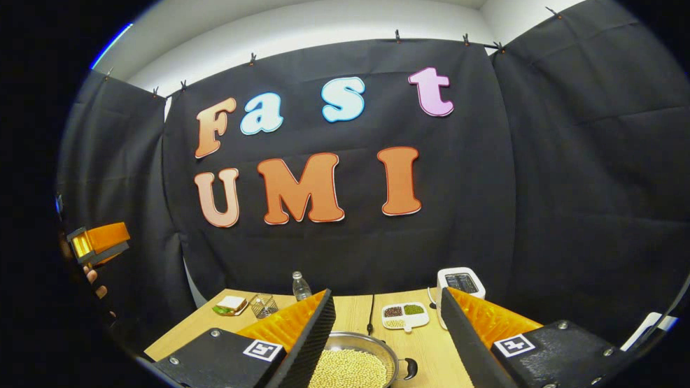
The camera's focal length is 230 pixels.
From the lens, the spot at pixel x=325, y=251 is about 93.1 centimetres away.
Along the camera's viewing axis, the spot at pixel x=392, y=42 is 86.7 centimetres out.
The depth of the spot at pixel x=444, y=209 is 85.1 centimetres.
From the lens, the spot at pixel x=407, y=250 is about 88.0 centimetres away.
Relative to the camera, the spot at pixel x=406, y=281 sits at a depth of 88.5 centimetres.
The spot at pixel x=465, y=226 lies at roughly 83.8 centimetres from the camera.
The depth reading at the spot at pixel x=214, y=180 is 95.6 centimetres.
